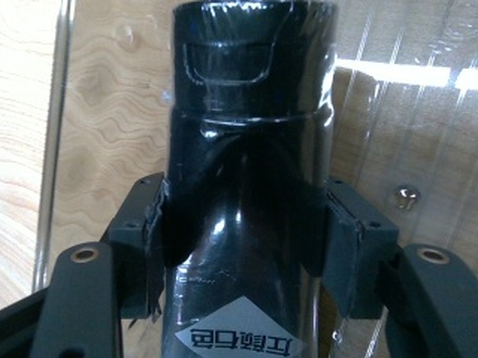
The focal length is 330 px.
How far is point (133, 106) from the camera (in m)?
0.164
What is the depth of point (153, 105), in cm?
15.8
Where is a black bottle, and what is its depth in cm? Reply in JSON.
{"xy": [253, 112], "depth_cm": 6.9}
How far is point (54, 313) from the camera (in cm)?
5.3
